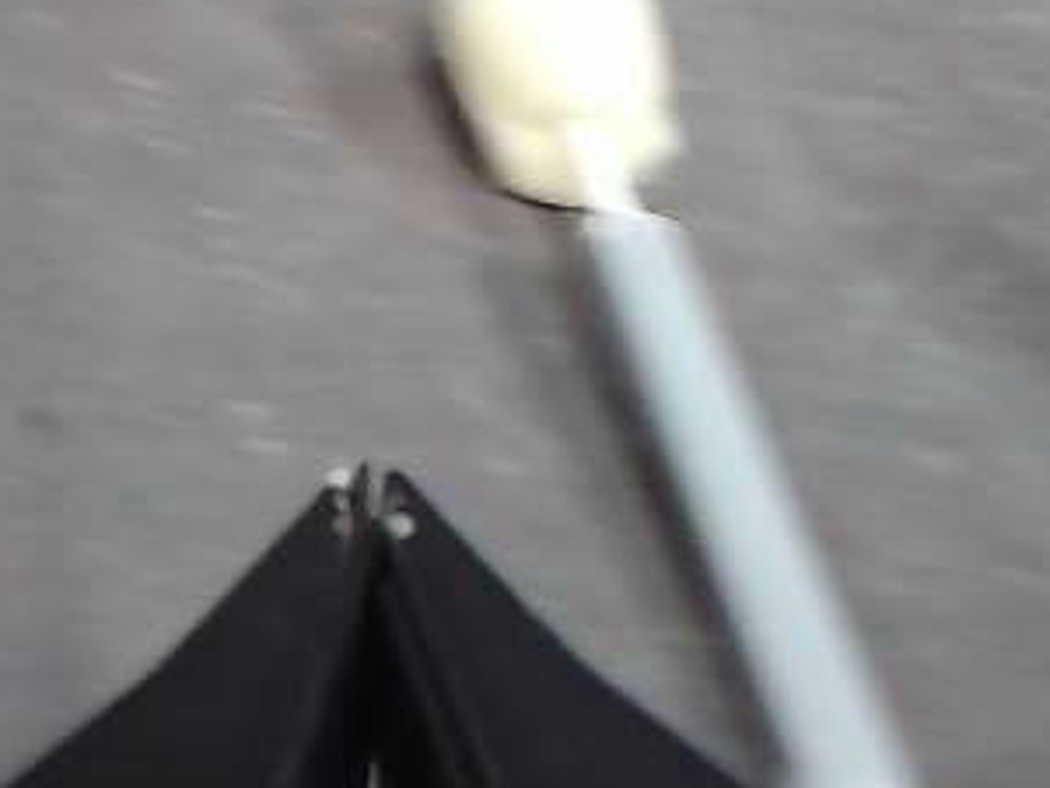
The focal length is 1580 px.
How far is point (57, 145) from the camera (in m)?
0.38
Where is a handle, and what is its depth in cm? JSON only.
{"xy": [852, 772], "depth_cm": 27.0}
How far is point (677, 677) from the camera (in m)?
0.29
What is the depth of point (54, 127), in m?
0.39
